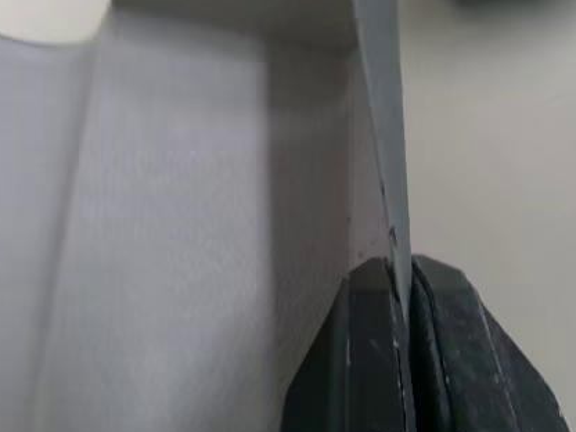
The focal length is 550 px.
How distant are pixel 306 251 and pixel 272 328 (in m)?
0.018

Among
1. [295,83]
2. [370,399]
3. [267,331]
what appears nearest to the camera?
[370,399]

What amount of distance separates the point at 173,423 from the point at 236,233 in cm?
3.8

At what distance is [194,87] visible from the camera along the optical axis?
12.7 centimetres

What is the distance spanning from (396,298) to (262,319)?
0.127 ft

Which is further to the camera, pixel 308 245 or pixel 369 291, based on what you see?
pixel 308 245

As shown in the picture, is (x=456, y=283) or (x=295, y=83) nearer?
(x=456, y=283)

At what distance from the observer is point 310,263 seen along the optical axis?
0.111 meters

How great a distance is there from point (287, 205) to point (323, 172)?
0.038ft

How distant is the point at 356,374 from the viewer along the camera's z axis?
0.063 meters

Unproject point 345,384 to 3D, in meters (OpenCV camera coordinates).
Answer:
(0.007, 0.019, 0.062)

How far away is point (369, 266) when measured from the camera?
0.081m

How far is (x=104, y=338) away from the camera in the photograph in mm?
101

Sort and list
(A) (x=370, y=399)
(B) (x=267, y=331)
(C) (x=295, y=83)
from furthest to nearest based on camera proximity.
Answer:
1. (C) (x=295, y=83)
2. (B) (x=267, y=331)
3. (A) (x=370, y=399)

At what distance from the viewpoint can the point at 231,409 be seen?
0.320 feet

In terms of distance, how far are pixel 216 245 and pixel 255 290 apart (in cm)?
1.2

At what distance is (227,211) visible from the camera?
0.115m

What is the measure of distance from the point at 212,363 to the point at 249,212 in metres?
0.032

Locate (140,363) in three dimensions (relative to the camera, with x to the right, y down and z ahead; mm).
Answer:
(-26, 26, 99)

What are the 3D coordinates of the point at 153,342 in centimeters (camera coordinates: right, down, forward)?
(-2.4, 2.3, 10.1)

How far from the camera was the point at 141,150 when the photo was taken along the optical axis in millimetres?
120

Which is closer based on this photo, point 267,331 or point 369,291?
point 369,291

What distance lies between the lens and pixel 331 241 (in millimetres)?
114
